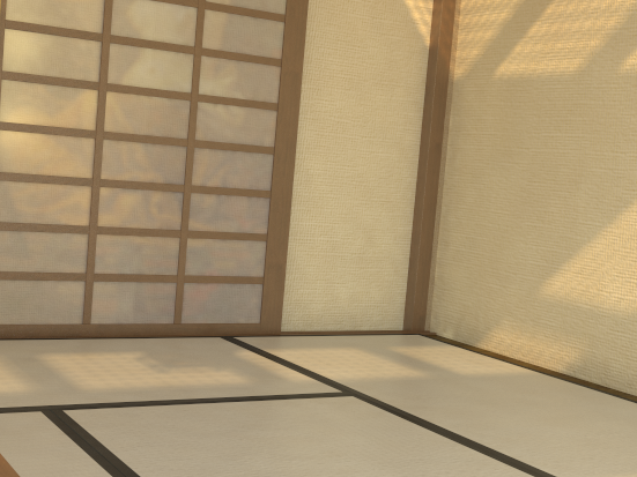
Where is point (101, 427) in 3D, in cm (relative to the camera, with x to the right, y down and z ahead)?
(-56, 49, 265)

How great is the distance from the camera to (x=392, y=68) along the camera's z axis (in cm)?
461

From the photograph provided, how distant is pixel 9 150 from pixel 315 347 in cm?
139

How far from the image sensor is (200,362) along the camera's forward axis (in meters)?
3.60

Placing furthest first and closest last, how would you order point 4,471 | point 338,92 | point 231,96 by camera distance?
1. point 338,92
2. point 231,96
3. point 4,471

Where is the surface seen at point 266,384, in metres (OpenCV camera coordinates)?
(-0.17, 0.48, 3.34)

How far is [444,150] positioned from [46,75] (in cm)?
186

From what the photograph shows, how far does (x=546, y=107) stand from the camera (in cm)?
418

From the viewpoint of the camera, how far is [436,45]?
15.3 ft

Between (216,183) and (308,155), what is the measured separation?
0.50 meters

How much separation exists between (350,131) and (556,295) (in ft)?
3.80

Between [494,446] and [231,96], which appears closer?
[494,446]

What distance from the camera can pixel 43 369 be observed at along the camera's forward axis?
3.27m

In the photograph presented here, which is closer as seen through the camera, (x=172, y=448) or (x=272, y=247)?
(x=172, y=448)

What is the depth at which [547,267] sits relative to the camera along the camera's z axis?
13.6 feet

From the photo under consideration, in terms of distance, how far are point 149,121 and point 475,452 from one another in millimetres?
1919

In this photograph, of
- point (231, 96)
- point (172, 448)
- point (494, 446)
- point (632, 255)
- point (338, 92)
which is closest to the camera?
point (172, 448)

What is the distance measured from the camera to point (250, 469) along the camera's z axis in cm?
240

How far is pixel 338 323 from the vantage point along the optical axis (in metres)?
4.61

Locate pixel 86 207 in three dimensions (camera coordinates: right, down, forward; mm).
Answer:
(-876, -118, 3859)

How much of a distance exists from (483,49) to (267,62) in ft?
3.31

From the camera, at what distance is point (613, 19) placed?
153 inches

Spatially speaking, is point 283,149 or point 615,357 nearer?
point 615,357
